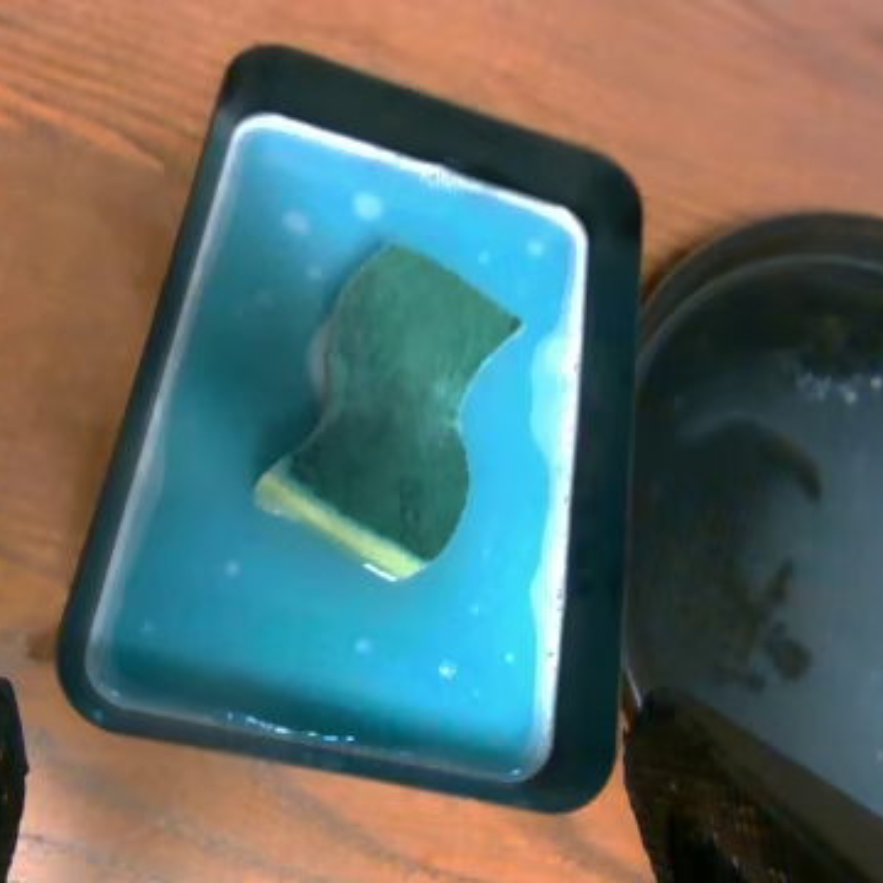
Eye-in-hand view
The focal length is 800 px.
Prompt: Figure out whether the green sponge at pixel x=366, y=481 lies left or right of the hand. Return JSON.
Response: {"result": "right"}

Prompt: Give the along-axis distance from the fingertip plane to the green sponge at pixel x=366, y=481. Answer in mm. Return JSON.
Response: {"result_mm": 177}

